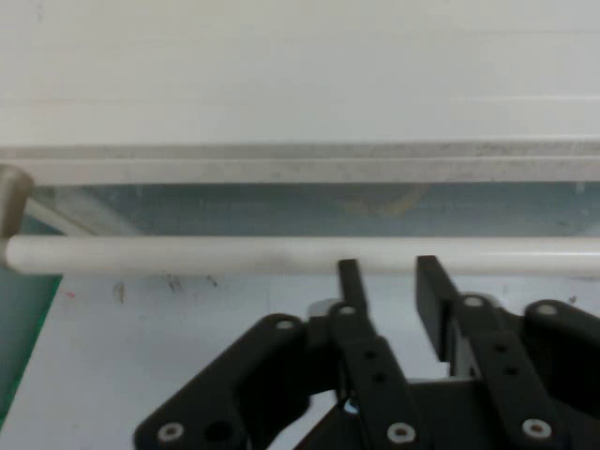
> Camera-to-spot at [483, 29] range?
0.275 m
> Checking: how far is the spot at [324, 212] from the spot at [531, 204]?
0.207 m
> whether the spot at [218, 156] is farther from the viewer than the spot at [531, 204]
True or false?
False
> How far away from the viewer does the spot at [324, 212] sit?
0.585 m
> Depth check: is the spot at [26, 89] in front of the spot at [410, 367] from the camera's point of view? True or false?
True
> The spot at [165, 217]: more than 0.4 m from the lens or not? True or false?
True
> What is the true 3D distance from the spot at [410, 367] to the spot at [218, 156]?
0.348 m
